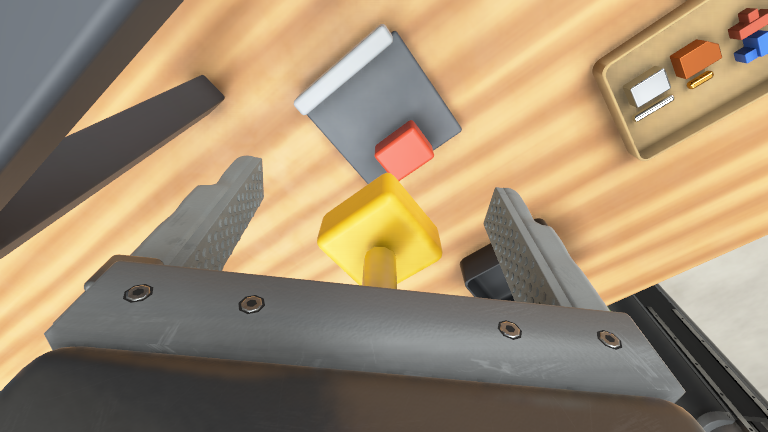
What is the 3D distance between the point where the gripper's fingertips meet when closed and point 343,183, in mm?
271

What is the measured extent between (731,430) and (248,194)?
2.751ft

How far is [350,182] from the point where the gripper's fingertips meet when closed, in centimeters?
26.9

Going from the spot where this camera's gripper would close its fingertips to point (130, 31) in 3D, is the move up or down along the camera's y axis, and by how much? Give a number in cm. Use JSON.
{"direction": "up", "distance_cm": 2.2}

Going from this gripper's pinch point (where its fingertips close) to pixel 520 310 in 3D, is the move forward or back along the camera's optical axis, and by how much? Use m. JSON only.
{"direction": "back", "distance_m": 0.086}

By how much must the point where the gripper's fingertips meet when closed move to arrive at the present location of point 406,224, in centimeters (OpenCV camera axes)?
(1.4, 1.5, 1.6)

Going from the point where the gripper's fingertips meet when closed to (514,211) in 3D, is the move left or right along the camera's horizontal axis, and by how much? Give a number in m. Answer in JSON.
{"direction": "right", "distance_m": 0.054}

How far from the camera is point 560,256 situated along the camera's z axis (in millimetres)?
120

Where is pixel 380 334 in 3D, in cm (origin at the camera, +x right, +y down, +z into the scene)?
(-0.1, 2.2, 6.8)

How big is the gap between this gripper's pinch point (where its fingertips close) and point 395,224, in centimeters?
2.3

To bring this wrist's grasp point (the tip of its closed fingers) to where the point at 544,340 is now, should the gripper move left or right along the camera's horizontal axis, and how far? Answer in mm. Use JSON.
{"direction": "right", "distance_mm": 34}

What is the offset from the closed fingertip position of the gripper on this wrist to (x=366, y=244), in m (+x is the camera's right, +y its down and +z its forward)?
(-0.006, 0.025, 0.022)

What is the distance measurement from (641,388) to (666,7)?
40.7cm

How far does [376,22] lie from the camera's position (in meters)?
0.34

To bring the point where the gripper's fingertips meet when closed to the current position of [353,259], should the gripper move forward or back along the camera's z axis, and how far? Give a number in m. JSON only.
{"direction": "forward", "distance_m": 0.027}

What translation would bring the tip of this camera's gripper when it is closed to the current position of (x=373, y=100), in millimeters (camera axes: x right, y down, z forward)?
(-8, -106, 206)

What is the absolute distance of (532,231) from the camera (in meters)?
0.13

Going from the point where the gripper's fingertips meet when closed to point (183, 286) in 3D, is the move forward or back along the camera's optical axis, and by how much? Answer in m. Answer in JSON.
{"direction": "back", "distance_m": 0.093}

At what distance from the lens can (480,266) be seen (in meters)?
0.45

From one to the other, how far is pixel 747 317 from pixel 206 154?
2431 mm
